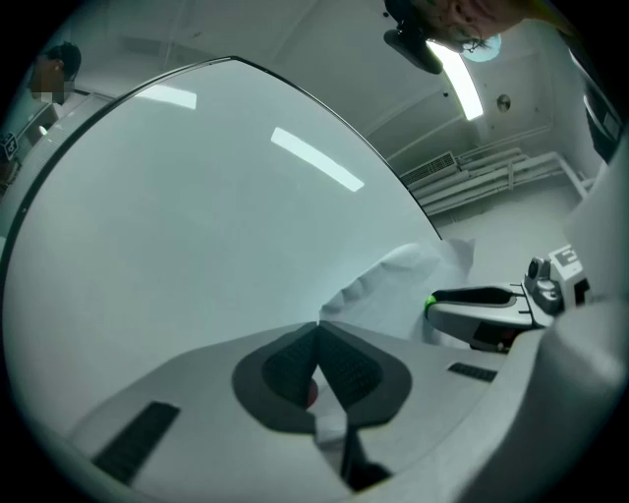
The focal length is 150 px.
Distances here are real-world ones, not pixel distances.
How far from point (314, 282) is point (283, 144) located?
0.555ft

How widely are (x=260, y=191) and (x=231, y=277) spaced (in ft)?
0.265

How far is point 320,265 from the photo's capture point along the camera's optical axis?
14.3 centimetres

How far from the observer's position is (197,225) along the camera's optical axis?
91mm

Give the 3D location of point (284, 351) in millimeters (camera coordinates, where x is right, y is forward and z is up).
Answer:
(-17, 71, -55)

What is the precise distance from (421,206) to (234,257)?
2.107 ft

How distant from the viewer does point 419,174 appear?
146.1cm

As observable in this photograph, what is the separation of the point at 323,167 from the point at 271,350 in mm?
214

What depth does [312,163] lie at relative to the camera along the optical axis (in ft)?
0.593

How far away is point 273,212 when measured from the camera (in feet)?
0.424

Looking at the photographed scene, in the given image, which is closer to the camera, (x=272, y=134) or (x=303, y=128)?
(x=272, y=134)

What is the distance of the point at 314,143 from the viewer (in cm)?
20.0

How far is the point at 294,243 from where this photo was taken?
13.3 cm

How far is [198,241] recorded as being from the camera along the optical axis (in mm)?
90

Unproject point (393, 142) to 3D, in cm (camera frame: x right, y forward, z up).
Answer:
(101.5, 155.4, 141.0)

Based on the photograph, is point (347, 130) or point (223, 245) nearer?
point (223, 245)

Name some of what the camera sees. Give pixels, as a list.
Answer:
- paper (393,291)

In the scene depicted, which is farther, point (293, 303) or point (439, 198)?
point (439, 198)
